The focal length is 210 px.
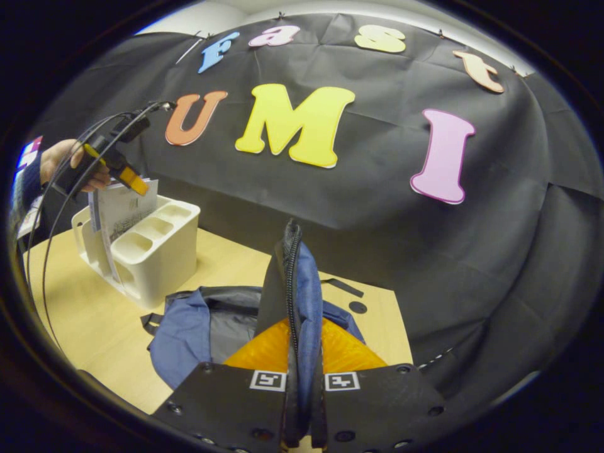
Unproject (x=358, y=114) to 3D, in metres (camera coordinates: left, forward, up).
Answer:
(-0.161, 0.477, 0.369)

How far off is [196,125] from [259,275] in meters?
0.704

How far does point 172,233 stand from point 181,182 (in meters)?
0.471

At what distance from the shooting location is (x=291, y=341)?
9.9cm

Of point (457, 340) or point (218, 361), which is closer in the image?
point (218, 361)

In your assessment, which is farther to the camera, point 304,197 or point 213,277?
point 304,197

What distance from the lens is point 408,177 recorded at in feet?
1.495

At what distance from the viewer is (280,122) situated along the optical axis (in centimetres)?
55.0

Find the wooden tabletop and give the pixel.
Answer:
(87, 328)

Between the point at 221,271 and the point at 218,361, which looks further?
the point at 221,271

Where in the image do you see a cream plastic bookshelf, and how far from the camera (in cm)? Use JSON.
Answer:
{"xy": [156, 251], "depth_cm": 29.8}

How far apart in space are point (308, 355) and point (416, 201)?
508 millimetres

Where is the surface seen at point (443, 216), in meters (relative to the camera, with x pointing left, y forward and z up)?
(-0.388, 0.447, 0.035)

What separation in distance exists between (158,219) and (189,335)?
0.290 metres

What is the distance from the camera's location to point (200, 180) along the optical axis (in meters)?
0.665

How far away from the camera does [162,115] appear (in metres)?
0.662

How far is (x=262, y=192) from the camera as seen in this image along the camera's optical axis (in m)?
0.613

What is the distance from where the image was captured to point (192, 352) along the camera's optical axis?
0.233m

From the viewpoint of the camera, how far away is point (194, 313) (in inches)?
12.68
